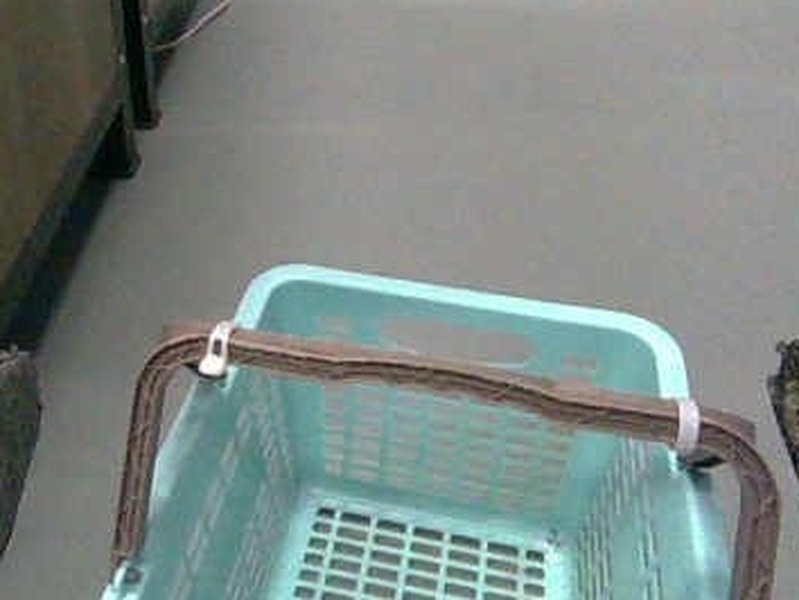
To line the gripper up with the brown handle at [585, 407], it needs to move 105 millimeters right.
